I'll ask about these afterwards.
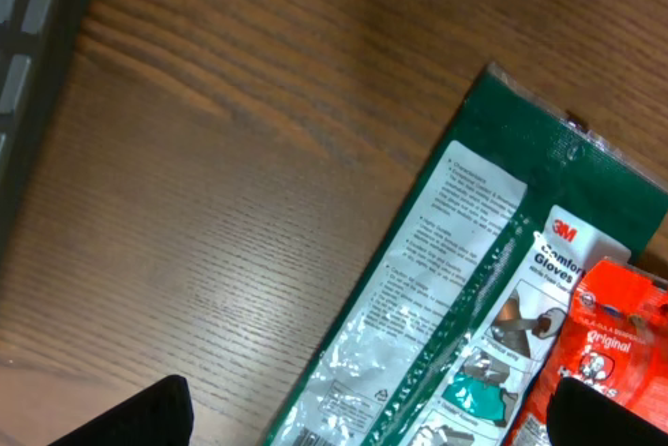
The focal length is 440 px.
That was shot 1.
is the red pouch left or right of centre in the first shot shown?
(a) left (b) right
(b) right
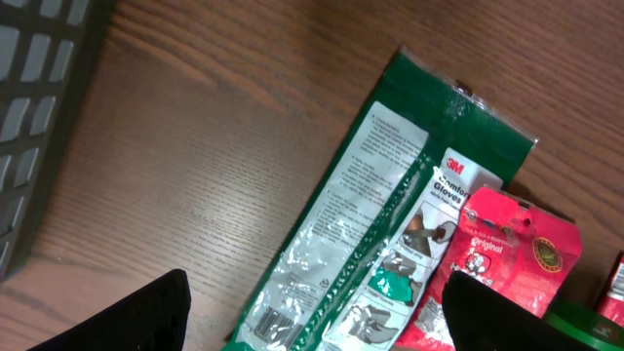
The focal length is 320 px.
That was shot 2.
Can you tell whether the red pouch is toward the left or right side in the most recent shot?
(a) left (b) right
(b) right
